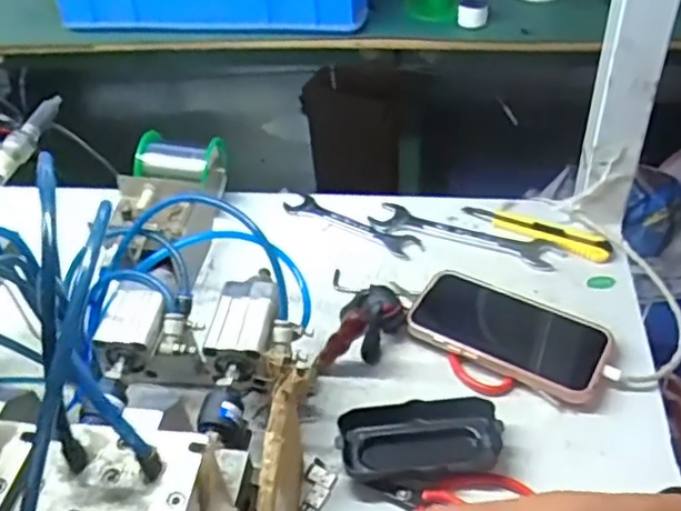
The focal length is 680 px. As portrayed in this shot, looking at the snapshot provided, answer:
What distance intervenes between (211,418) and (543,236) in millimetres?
362

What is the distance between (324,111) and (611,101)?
1.16 meters

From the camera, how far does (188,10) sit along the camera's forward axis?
0.67 metres

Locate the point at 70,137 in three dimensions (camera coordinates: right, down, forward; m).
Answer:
(-0.488, -0.214, 1.233)

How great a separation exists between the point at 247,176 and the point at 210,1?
3.938ft

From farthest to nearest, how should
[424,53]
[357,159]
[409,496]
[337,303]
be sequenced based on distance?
[357,159] → [424,53] → [337,303] → [409,496]

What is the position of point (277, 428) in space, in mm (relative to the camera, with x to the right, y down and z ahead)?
(-37, 100, 395)

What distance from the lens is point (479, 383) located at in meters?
0.52

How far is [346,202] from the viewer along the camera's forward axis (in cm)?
68.6

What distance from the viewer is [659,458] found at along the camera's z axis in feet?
1.54

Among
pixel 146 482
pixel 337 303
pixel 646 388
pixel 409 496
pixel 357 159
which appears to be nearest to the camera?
pixel 146 482

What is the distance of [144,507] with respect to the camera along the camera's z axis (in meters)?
0.27

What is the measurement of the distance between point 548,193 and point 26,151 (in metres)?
0.73

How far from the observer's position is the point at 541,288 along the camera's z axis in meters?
0.58

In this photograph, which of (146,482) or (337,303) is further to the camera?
(337,303)

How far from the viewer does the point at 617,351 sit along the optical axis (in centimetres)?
52.2

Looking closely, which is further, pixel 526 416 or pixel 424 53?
pixel 424 53

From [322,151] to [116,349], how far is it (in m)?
1.35

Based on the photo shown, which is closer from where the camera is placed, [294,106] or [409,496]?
[409,496]

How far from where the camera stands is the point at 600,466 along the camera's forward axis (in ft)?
1.54

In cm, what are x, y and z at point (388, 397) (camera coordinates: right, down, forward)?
(3.7, 10.9, 52.3)

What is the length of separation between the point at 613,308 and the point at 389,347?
0.624 ft

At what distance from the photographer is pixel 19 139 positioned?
0.57 m
